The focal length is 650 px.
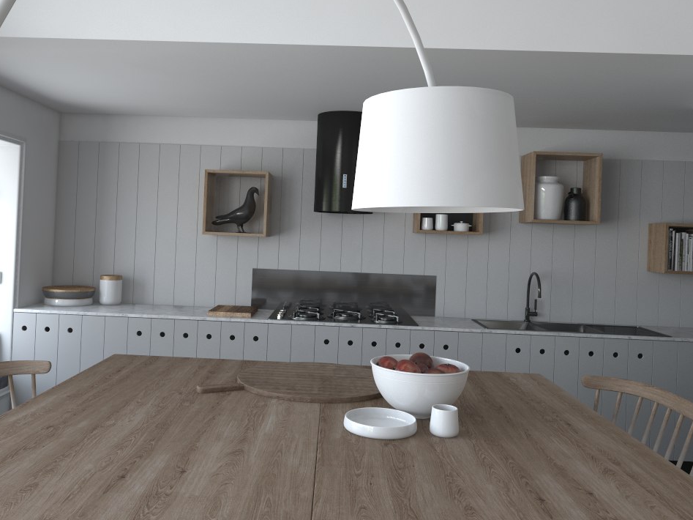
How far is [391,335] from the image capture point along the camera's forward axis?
13.8ft

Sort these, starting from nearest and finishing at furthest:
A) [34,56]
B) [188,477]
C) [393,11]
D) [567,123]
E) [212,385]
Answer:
[188,477] < [212,385] < [393,11] < [34,56] < [567,123]

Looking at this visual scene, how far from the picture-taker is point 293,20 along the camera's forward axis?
281 cm

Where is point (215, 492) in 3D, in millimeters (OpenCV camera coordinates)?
(-282, 501, 1409)

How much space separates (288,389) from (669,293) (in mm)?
3564

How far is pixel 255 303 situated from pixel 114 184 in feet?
4.51

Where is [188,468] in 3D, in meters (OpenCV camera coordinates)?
(-0.37, 0.49, 1.54)

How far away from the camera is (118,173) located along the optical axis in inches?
185

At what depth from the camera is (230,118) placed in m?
4.71

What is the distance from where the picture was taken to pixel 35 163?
4.33 metres

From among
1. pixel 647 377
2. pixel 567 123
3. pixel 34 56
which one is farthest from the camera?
pixel 567 123

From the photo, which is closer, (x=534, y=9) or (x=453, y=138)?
(x=453, y=138)

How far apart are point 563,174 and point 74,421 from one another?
12.8 ft

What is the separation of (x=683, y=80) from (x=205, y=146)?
3066mm

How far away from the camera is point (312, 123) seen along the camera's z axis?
472cm

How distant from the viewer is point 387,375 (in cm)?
200

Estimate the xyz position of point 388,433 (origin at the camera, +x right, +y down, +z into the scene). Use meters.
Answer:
(0.12, 0.48, 1.84)

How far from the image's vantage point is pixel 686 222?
4.79m

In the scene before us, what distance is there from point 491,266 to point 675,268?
47.6 inches

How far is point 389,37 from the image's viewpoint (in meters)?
2.82

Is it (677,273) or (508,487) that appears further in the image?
(677,273)

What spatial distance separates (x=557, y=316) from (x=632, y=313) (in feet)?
1.74

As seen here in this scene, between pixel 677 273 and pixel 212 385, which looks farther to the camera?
pixel 677 273
